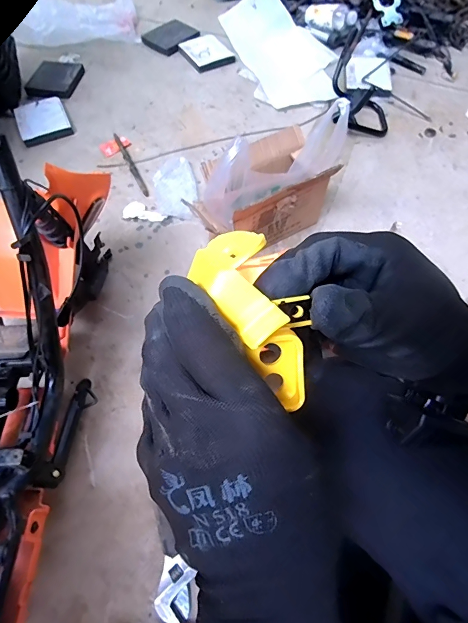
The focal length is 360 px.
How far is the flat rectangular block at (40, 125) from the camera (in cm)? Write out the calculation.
Edges: (17, 128), (67, 113)
Physical size parallel to the image plane ≈ 17.4 cm
Size in the image = √((67 − 17)² + (128 − 113)²) = 52 px
Distance from the camera = focal length × physical size ÷ size in the image = 360 × 17.4 ÷ 52 = 120.5 cm
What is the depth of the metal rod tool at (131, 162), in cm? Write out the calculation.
Edges: (114, 133), (147, 196)
Physical size parallel to the image plane ≈ 22.0 cm
Size in the image = √((147 − 114)² + (196 − 133)²) = 71 px
Distance from the camera = focal length × physical size ÷ size in the image = 360 × 22.0 ÷ 71 = 111.5 cm
